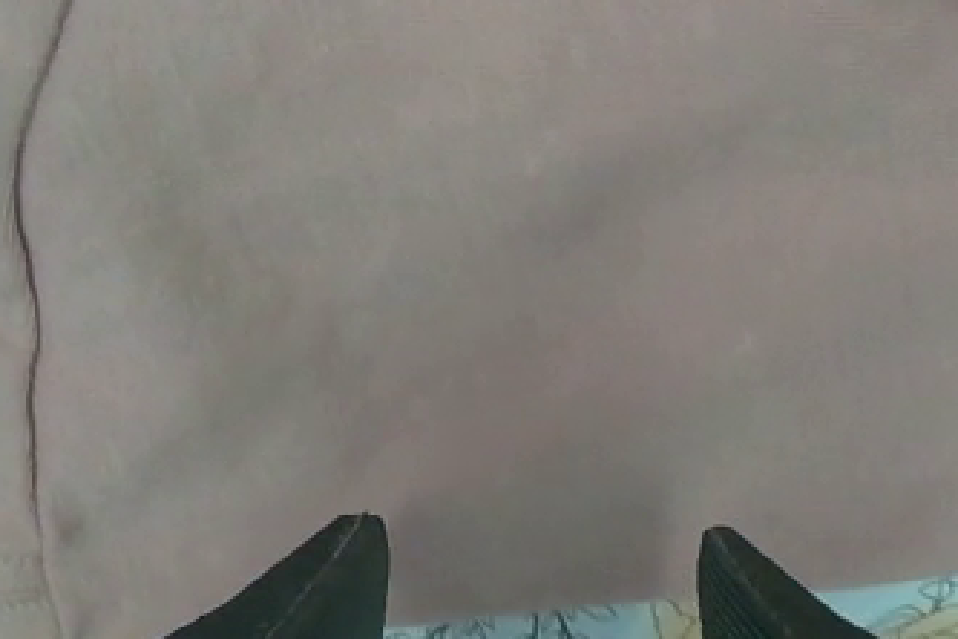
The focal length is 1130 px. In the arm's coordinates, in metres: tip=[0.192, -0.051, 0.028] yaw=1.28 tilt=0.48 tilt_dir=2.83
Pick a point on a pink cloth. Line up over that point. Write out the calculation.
Pink cloth: at (896, 139)
Going straight down, the gripper lands at: (533, 482)
Error right in the picture ≈ 0.047 m
Error up in the picture ≈ 0.049 m
Picture right, in the arm's axes = (cos(yaw), sin(yaw)) = (cos(1.28), sin(1.28)) = (0.287, 0.958)
Picture up, in the arm's axes = (-sin(yaw), cos(yaw)) = (-0.958, 0.287)
Move = error right * picture right + error up * picture up = 0.047 * (0.287, 0.958) + 0.049 * (-0.958, 0.287) = (-0.033, 0.059) m
Goal = tip + move = (0.192, -0.051) + (-0.033, 0.059) = (0.159, 0.008) m
Distance to move = sqrt((-0.033)^2 + 0.059^2) = 0.068 m
Lined up to begin with (within 0.02 m)? 0.068 >= 0.02, so no
